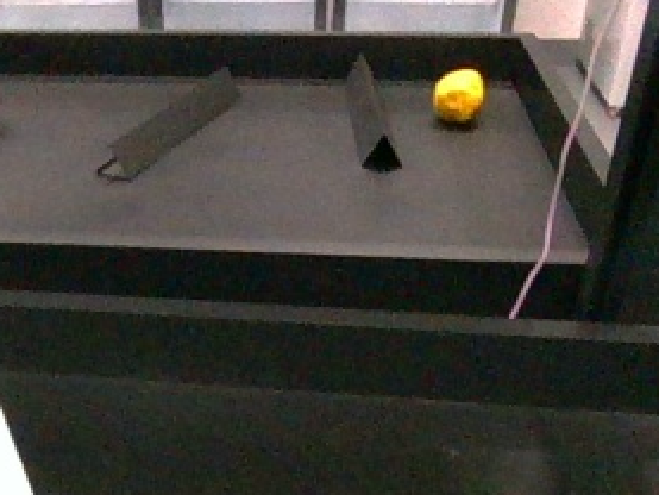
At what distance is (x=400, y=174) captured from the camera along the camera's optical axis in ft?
3.977

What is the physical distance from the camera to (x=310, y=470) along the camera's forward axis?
724 millimetres

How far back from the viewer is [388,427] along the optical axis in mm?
778

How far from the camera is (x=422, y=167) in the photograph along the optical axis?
1.237 meters

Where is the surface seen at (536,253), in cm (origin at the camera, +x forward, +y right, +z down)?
(88.7, 18.1, 0.8)

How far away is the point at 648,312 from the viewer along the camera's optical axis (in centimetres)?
81.8

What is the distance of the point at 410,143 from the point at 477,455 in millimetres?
624

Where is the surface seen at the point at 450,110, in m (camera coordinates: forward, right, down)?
(1.375, 0.161, -0.184)

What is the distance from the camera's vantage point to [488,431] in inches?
30.77

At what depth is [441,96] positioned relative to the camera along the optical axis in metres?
1.384

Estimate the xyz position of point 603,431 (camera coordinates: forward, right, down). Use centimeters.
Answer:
(79.3, 21.8, 15.0)

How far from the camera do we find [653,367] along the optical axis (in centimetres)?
79.8

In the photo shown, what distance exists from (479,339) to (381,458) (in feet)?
0.419

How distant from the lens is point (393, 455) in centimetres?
74.7
